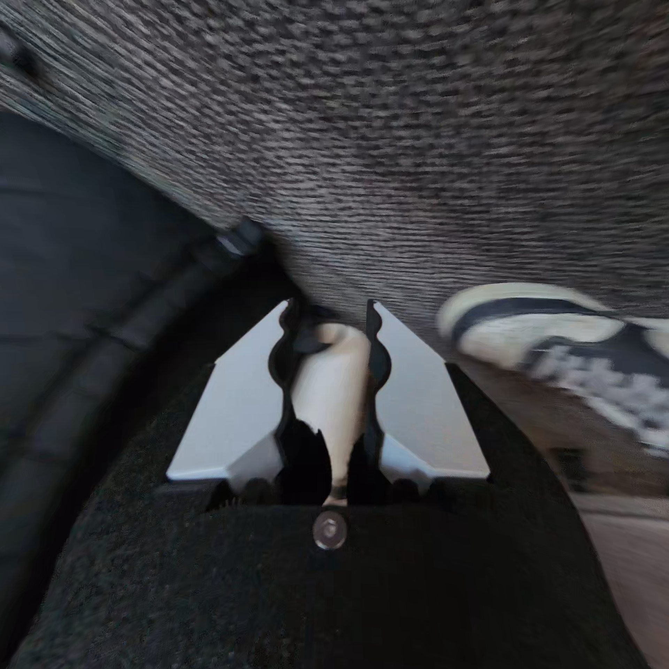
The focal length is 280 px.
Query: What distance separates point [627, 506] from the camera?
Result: 24.9 centimetres
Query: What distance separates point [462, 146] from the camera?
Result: 19.8 centimetres
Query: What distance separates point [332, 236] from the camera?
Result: 28.4 centimetres
